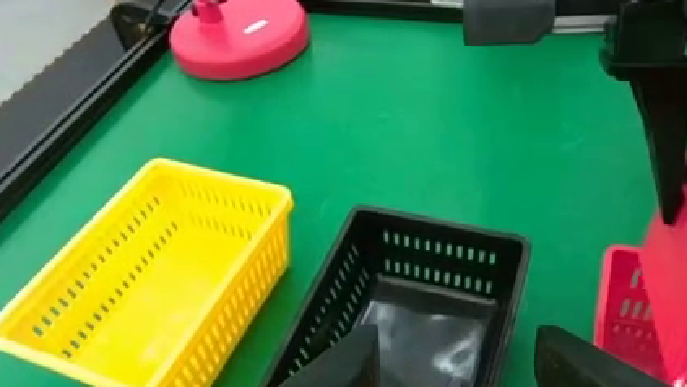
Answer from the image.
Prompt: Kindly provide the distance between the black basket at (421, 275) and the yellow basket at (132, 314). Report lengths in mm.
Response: 193 mm or so.

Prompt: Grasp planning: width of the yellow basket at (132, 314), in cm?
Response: roughly 11.5 cm

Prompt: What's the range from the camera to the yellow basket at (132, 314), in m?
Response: Approximately 0.346 m.

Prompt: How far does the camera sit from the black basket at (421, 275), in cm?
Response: Approximately 34.7 cm.

